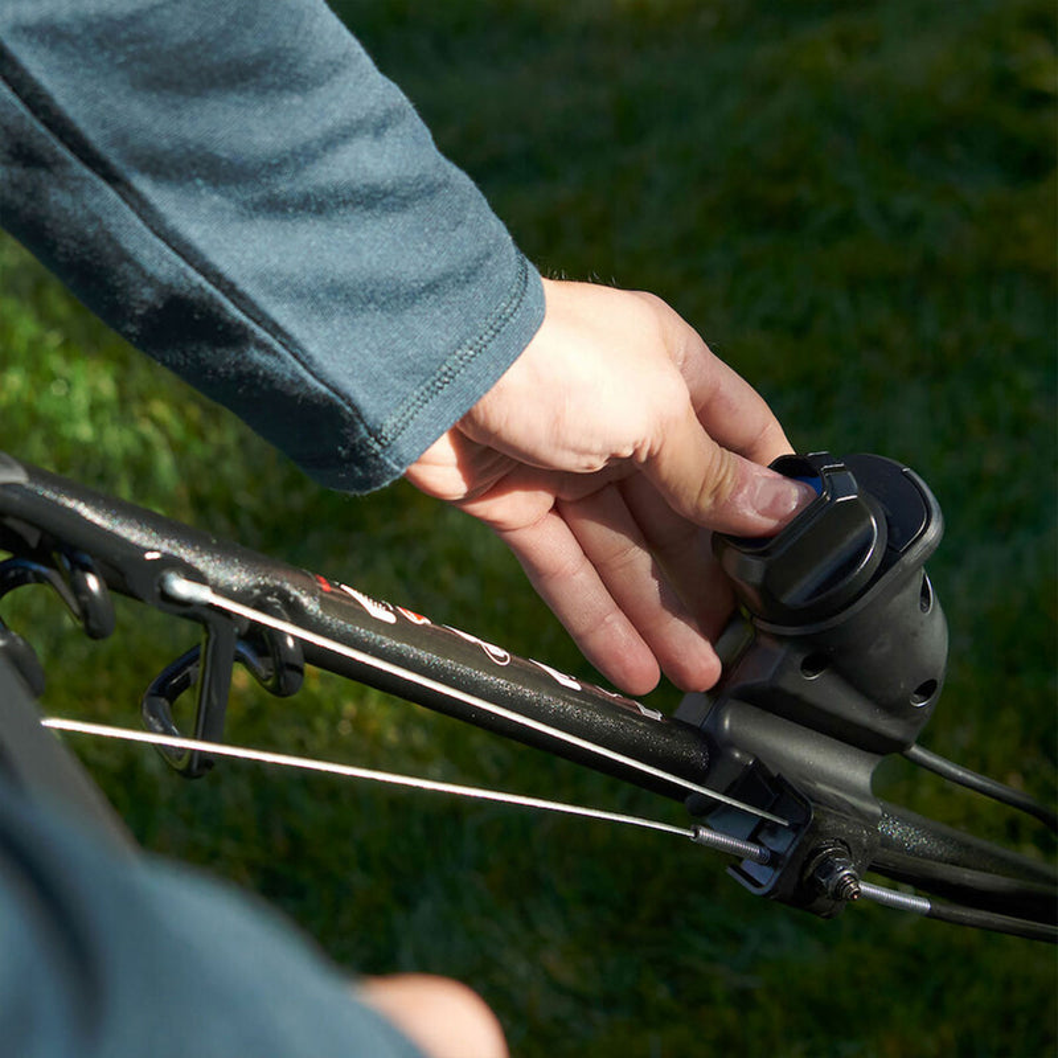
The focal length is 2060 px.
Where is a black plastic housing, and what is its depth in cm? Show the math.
Pixel: (827, 659)
Edges: (779, 897), (866, 456)
Size in pixels = √((866 - 779)² + (897 - 456)²) = 449 px
Actual size ≈ 14.3 cm
Depth = focal length × actual size / size in pixels = 2060 × 14.3 / 449 = 65.6 cm
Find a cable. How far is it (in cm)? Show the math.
Pixel: (411, 780)
Edges: (41, 722), (766, 849)
Size in pixels = √((766 - 41)² + (849 - 722)²) = 736 px
Actual size ≈ 20.7 cm
Depth = focal length × actual size / size in pixels = 2060 × 20.7 / 736 = 57.9 cm
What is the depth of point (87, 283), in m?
0.58
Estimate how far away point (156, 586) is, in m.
0.54
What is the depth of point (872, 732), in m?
0.67
